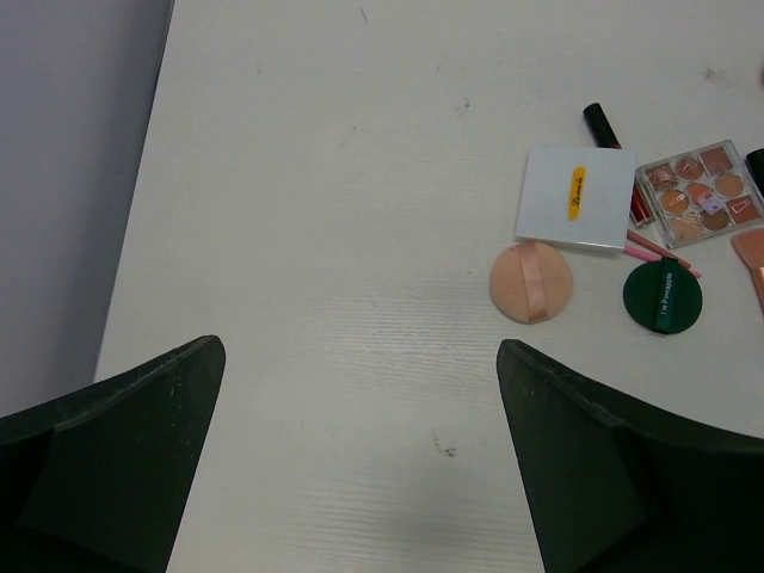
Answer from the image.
Prompt: camera to the puff distance pls
Report lengths in centimeters.
Response: 33.1 cm

Prompt: Does the end effector need a leftward or rightward shift to align with the puff?
Response: Right

